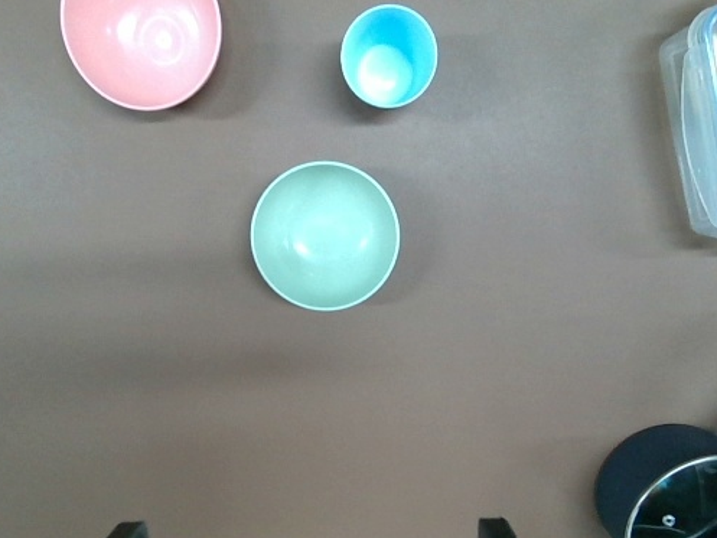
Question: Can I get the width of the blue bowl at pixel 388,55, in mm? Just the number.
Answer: 84

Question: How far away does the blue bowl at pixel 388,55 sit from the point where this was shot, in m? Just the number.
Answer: 0.518

